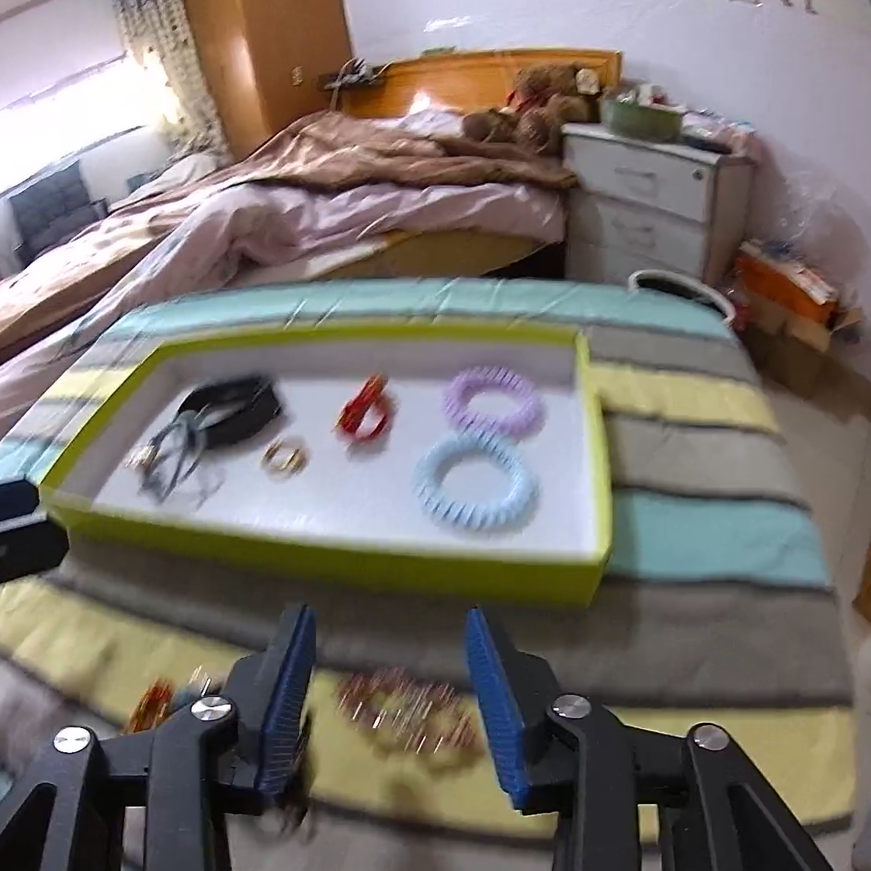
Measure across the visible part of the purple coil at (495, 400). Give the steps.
True span ≈ 5.4 cm
Endpoints: (446, 391), (544, 410)
Apparent span = √((544 − 446)² + (410 − 391)²) = 100 px
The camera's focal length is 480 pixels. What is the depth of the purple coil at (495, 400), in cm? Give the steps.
Depth = focal length × true span / apparent span = 480 × 5.4 / 100 = 25.9 cm
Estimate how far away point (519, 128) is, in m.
0.904
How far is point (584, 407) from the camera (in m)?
0.211
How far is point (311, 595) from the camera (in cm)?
19.0
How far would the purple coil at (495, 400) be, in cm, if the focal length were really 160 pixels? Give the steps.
Depth = focal length × true span / apparent span = 160 × 5.4 / 100 = 8.6 cm
